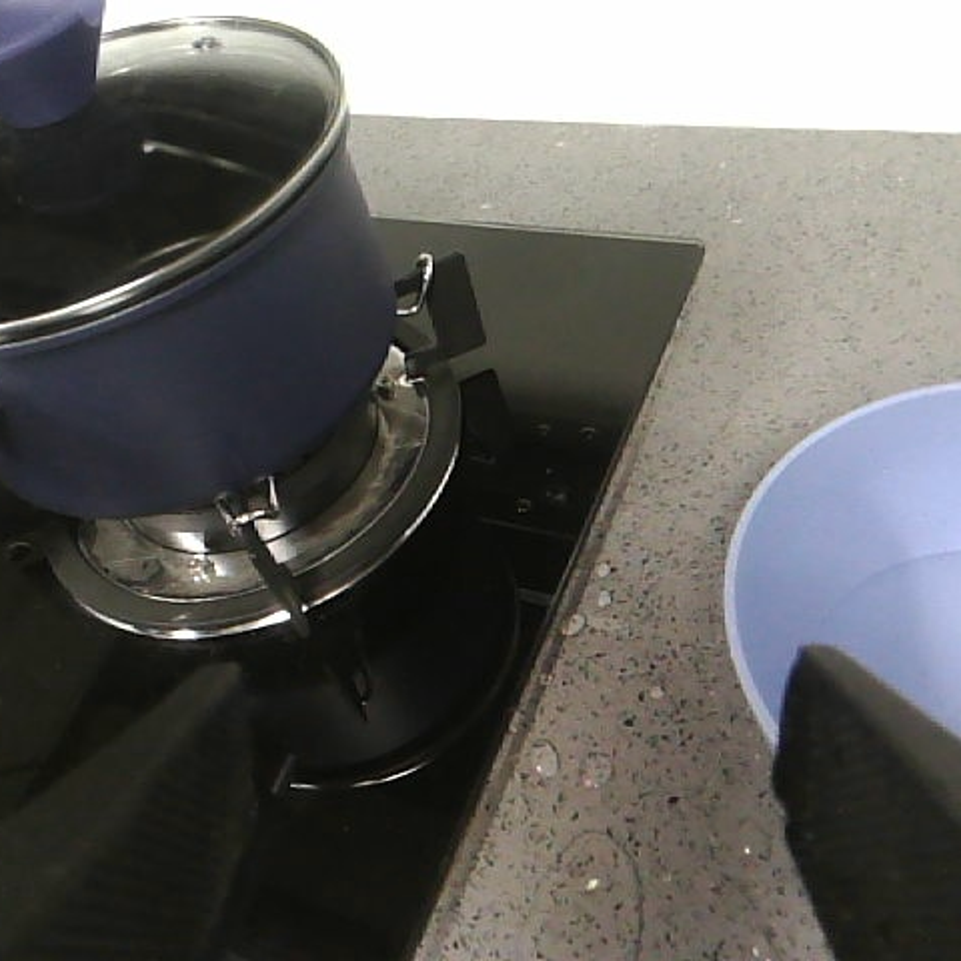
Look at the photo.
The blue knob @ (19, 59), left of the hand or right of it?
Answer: left
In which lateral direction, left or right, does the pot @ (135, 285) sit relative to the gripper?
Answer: left
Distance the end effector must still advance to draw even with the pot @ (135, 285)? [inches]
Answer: 6.1in
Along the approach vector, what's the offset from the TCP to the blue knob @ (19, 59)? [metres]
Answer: 0.193m
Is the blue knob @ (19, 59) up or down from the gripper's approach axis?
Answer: up
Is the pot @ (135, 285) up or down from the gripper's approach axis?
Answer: up
